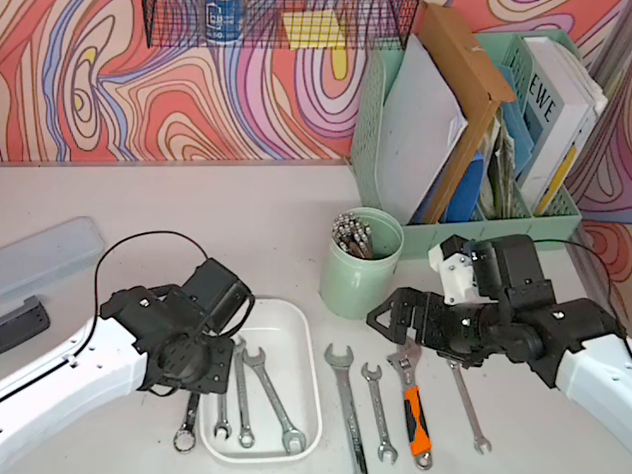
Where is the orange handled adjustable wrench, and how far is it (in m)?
(415, 416), 0.897 m
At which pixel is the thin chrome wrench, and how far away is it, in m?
(479, 442), 0.881 m
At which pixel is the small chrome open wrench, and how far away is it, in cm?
(387, 450), 87.8 cm
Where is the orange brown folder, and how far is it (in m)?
(475, 89), 0.867 m
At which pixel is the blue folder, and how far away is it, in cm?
(463, 201), 102.0 cm
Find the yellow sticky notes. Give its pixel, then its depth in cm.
(318, 30), 93.3 cm
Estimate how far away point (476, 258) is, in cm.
67.1
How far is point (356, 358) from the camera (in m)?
0.964
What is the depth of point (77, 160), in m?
1.261
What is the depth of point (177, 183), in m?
1.259
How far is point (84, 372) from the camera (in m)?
0.518
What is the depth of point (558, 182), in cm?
103.9
